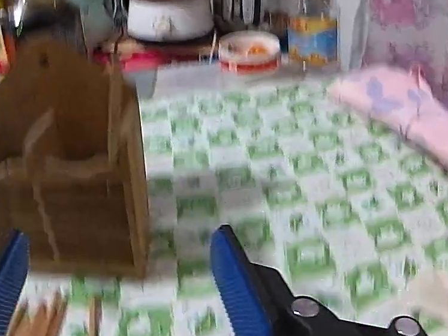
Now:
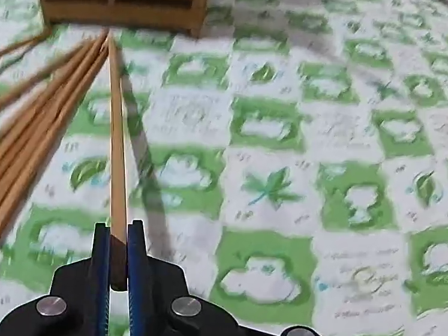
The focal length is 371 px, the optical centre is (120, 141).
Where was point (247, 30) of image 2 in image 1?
[189, 265]
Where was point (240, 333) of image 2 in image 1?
on the gripper
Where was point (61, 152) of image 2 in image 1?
out of view
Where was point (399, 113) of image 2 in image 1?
hidden
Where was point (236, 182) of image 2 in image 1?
out of view
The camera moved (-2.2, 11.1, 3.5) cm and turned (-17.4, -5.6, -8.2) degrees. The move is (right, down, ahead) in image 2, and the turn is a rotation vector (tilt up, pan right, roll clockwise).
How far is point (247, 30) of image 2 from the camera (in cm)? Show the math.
Match in image 1: (189, 265)
Lens distortion: too large to triangulate
Depth by eye ~ 27.9 cm
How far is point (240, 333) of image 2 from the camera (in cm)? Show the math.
Match in image 1: it moves with the camera, so can't triangulate
Depth by eye ~ 6.8 cm
